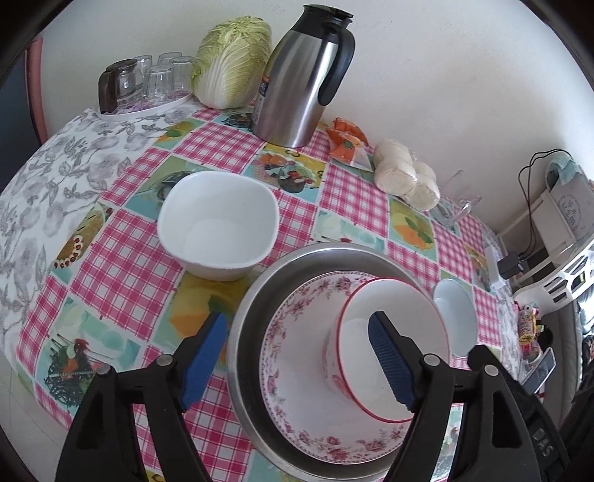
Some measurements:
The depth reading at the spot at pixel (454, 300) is 0.274 metres.
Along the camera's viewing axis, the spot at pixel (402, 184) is 0.374 metres out.
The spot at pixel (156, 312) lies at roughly 0.187 metres from the camera.
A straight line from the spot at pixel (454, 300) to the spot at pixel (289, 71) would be 0.430 metres long.
